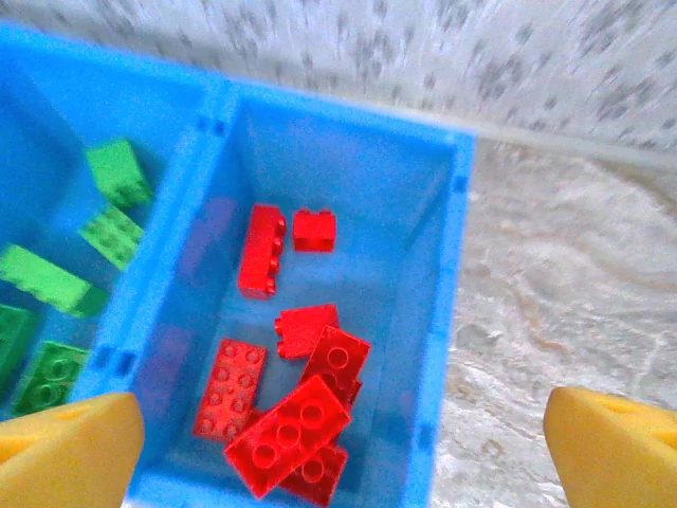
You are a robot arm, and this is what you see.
Q: Determine the physical width of the red lego seen at (309, 417).
[A] 2.1 cm
[B] 3.2 cm
A: B
Q: What's the span of the green lego seen at (121, 180) along its longest direction?
[A] 3.0 cm
[B] 1.1 cm
[C] 4.7 cm
[D] 1.8 cm
A: C
Q: What would a ruler say the red lego seen at (309, 417) is, lengthwise?
[A] 6.2 cm
[B] 3.0 cm
A: A
Q: Any idea how wide the green lego seen at (121, 180) is?
[A] 9.4 cm
[B] 15.9 cm
[C] 5.5 cm
[D] 3.3 cm
A: D
Q: Which is further into the scene, the red lego seen at (309, 417) or the green brick seen at (55, 286)?
[A] the green brick
[B] the red lego
A: A
